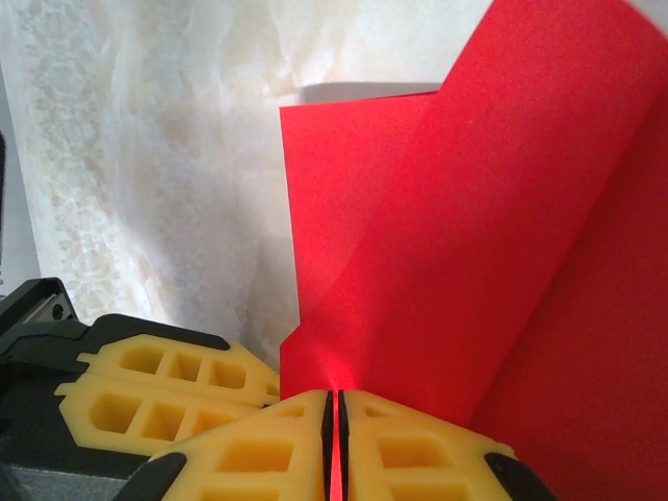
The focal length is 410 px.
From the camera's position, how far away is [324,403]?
8.2 cm

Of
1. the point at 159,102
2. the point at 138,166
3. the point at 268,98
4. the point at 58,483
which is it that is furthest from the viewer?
the point at 138,166

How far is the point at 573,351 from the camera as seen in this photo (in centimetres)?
6.1

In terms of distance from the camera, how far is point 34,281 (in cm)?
14.3

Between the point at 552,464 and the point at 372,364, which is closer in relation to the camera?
the point at 552,464

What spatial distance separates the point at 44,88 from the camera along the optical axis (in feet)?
0.974

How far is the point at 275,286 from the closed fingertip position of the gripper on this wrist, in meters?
0.044

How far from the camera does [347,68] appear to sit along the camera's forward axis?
87 mm

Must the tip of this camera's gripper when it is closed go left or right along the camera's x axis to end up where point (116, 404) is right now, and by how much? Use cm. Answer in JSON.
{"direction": "left", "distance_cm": 5.5}

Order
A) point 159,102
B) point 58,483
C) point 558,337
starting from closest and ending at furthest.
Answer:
point 558,337 < point 58,483 < point 159,102

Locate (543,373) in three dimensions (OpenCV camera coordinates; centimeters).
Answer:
(3.3, 1.9, 6.4)

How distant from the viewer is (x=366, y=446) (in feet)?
0.216

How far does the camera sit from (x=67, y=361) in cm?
10.6

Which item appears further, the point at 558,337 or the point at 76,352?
the point at 76,352

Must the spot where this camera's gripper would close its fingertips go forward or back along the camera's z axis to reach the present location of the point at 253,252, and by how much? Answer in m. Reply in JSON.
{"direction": "forward", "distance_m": 0.036}

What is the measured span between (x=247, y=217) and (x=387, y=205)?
6.1 centimetres

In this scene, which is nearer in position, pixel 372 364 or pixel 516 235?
pixel 516 235

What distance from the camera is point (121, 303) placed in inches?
9.90

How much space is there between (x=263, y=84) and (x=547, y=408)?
98mm

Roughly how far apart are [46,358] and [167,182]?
0.274ft

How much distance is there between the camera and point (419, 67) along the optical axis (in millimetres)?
75

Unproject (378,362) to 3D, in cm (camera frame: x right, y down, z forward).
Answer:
(0.9, 2.2, 8.5)

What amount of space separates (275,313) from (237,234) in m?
0.029

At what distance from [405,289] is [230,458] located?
4.3 centimetres

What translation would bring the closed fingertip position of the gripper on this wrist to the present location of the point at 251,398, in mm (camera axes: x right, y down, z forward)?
(-23, 4, 19)

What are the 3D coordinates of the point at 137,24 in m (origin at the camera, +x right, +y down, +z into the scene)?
(-0.078, -0.091, 0.160)
